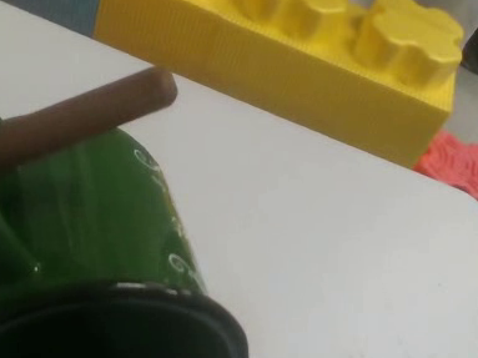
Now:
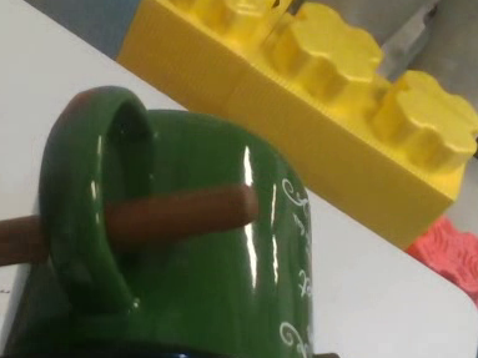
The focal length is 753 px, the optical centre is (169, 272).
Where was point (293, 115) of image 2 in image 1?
[274, 59]
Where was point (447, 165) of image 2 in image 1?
[436, 78]
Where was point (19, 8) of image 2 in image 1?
out of view
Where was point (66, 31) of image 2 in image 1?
[32, 16]
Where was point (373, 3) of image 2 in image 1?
out of view
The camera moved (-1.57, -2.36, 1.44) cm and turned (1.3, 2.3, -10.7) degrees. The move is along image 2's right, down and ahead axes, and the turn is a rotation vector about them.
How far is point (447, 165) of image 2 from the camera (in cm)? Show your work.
Match in image 1: (436, 78)
Lens distortion: small
Corrected for the turn = (436, 78) rotated by (-1.3, -2.3, 10.7) degrees = (430, 148)
Disparity in x = 430 - 447 = -17 px
Pixels from centre = 430 - 169 = 261 px
Depth = (focal length * move right - pixels from centre * move ahead) / disparity = (753 * (-1.57) - 261 * 1.44) / (-17) = (-1182.21 - 375.84) / (-17) = -1558.05 / (-17) = 91.6 cm
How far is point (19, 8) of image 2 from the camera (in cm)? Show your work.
Match in image 1: out of view, so can't triangulate
Estimated depth ~ 63.6 cm
